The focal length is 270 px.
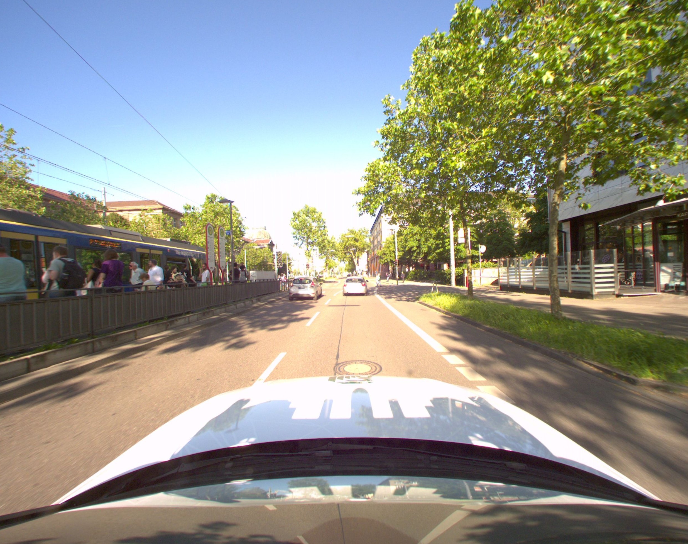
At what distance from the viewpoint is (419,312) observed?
10.7 meters

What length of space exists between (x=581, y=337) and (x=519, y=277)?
16906 mm

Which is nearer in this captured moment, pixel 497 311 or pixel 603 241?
pixel 497 311

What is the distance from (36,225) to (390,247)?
168ft

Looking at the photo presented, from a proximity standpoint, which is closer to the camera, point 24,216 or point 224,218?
point 24,216

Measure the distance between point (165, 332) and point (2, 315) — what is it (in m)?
3.08

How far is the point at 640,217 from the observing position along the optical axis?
11820 millimetres

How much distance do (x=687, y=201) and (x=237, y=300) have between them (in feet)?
58.2

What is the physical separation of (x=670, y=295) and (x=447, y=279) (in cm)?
1821

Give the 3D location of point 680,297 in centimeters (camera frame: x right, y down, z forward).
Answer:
(1228, 93, 972)

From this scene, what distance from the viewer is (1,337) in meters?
3.89

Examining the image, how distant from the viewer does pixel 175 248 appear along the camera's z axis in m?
13.8

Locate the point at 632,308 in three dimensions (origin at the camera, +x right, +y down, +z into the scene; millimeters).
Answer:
(9262, 1159, 8571)

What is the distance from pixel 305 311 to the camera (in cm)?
1145

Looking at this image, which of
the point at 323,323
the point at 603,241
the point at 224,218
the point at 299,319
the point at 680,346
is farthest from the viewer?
the point at 224,218

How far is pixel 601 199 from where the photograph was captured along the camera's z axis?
1426 centimetres

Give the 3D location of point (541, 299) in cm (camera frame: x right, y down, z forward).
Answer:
(907, 123, 1231)

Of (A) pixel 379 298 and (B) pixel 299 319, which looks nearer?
(B) pixel 299 319

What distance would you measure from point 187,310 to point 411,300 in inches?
448

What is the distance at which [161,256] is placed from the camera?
41.2 feet

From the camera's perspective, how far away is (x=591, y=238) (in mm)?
17320

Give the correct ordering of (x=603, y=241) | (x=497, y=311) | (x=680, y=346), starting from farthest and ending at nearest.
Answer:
(x=603, y=241) > (x=497, y=311) > (x=680, y=346)

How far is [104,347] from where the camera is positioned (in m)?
5.31
